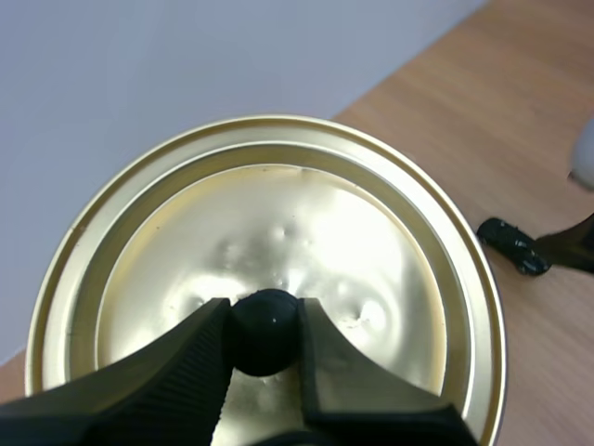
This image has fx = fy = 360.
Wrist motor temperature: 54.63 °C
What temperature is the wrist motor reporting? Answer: 54.63 °C
Depth reading at pixel (15, 212)? I need it in millimetres. Answer: Approx. 277 millimetres
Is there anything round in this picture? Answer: Yes, there is.
What's the depth of the black knob at (264, 321) in this frame? I need it in millimetres. Answer: Approx. 114 millimetres
Tell me the distance between the gold lid at (278, 214) and the black knob at (264, 321). I need it in millimetres. Answer: Approx. 52 millimetres
farther from camera: pixel (553, 397) or pixel (192, 151)? Answer: Pixel (553, 397)
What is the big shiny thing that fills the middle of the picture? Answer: It looks like a round, gold-coloured metal lid.
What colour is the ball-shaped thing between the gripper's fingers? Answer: It is black.
